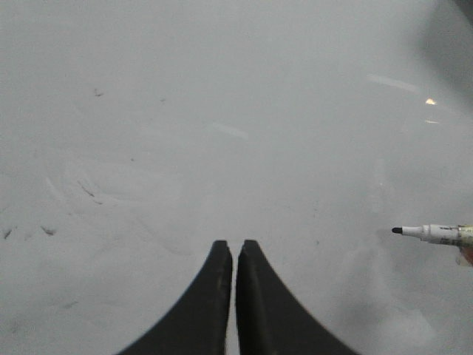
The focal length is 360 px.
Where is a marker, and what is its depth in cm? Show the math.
Pixel: (459, 236)
Opposite edges: (432, 224), (432, 243)
Size in pixels = 243 - 224 = 19 px
True size ≈ 1.4 cm
Distance from the camera = focal length * true size / size in pixels = 360 * 1.4 / 19 = 26.5 cm
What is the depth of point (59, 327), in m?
0.201
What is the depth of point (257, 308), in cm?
7.6
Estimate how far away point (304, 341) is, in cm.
6.5
